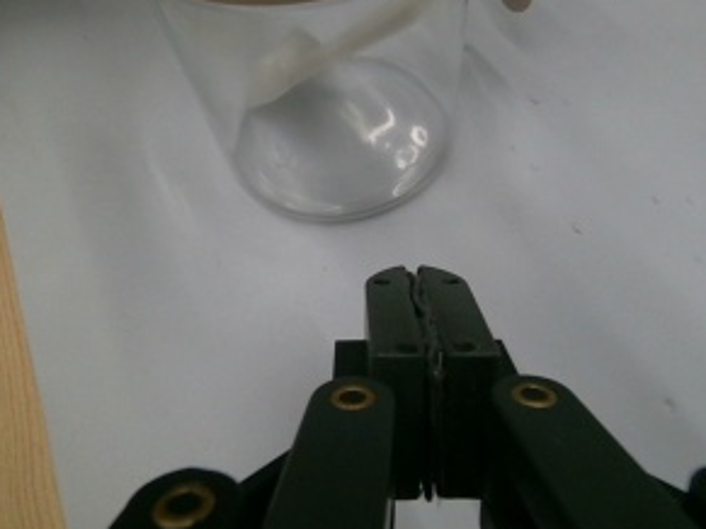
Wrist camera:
[request] The spot at pixel (x=137, y=343) — depth, in centimeters?
[reply] 15.3
[request] Compute the norm of the vector from the spot at pixel (x=137, y=343) to the spot at pixel (x=437, y=525). Give it in centimeters.
[reply] 9.6
[request] How far off is the spot at pixel (x=195, y=222) from whoever took this picture, in centimeters?
[reply] 17.1
[request] Between the spot at pixel (x=178, y=394) and the spot at pixel (x=488, y=389), which is at greater depth?
[reply] spot at pixel (x=178, y=394)
